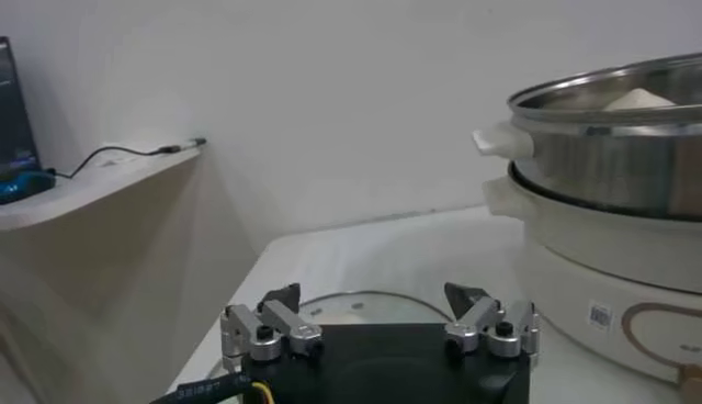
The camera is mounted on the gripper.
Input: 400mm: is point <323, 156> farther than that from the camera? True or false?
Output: true
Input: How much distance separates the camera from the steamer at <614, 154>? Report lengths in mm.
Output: ~239mm
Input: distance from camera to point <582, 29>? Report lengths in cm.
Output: ~56.1cm
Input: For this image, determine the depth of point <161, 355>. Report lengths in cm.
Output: ~91.4cm
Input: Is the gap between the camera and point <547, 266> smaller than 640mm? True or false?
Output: true
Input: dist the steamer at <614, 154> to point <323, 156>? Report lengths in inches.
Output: ~20.1in
